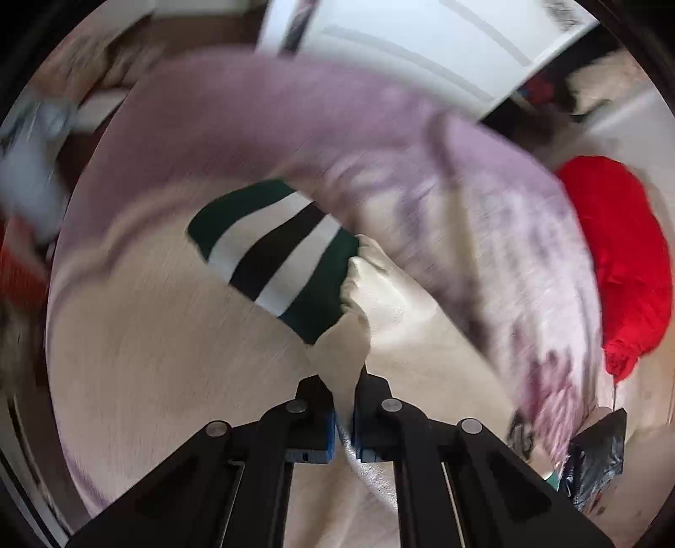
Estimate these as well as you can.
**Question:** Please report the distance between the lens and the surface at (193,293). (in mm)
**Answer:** 176 mm.

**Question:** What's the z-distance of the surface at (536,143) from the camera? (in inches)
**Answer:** 43.3 in.

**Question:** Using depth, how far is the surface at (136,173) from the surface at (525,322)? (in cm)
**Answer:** 45.0 cm.

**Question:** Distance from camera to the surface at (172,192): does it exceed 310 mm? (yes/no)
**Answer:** No.

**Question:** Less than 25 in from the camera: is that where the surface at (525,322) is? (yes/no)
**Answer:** Yes.

